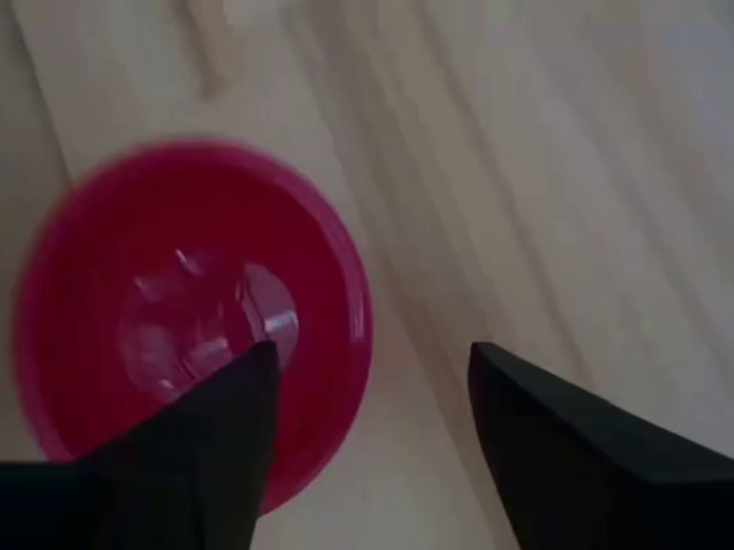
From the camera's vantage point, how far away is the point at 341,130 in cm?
19.6

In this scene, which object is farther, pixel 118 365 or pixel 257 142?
pixel 257 142

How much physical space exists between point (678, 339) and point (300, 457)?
0.437 feet

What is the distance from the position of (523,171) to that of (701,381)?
92 mm

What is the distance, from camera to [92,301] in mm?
168

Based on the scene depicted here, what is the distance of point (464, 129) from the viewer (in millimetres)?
190

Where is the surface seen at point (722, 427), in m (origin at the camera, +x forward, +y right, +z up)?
(0.172, 0.117, -0.050)

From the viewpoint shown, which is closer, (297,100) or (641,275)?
(641,275)

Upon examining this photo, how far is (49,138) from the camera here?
0.214 metres

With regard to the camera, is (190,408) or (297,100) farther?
(297,100)

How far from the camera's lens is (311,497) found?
0.612 feet

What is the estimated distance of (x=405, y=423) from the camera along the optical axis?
0.184m

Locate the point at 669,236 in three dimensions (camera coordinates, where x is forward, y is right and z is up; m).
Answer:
(0.178, 0.104, 0.013)

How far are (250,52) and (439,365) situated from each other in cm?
15.1

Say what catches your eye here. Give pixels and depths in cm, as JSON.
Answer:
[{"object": "pink bowl", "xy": [191, 312], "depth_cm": 18.3}]

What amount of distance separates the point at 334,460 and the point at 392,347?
49mm

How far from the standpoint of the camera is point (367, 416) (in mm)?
186

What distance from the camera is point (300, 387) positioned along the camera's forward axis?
16.6 centimetres
